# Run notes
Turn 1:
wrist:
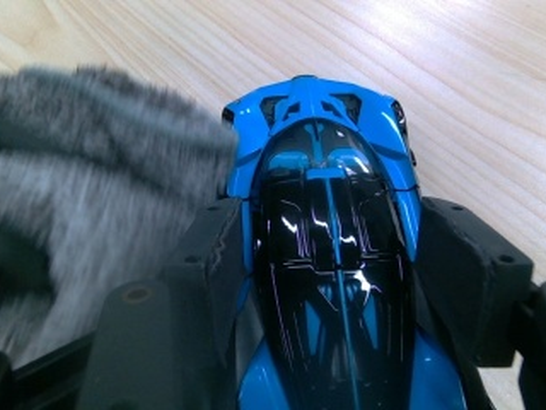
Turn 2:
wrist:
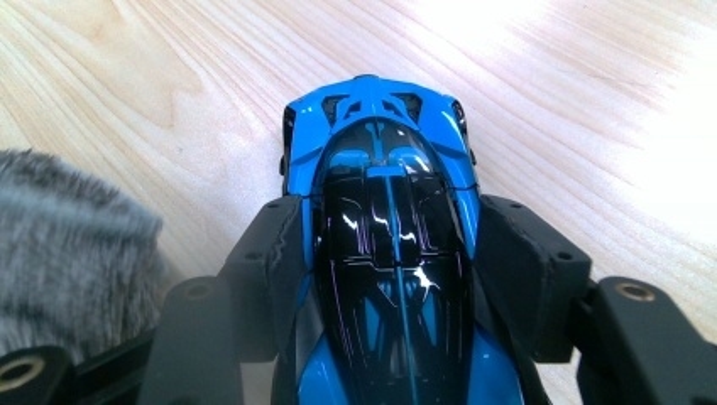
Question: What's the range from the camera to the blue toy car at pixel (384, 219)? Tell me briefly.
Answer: About 8.6 centimetres from the camera.

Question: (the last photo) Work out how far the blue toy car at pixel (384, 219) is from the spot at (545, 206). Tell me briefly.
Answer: Just about 8.7 centimetres.

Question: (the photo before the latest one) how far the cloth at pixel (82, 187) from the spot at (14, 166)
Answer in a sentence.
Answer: It's about 1.6 centimetres.

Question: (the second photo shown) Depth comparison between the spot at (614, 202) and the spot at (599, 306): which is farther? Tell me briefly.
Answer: the spot at (614, 202)

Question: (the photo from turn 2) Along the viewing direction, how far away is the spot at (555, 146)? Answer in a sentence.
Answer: Its depth is about 15.7 centimetres.

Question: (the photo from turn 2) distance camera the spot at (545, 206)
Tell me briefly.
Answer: Approximately 14.2 centimetres.

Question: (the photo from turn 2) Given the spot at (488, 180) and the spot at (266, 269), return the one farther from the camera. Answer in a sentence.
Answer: I'd go with the spot at (488, 180).

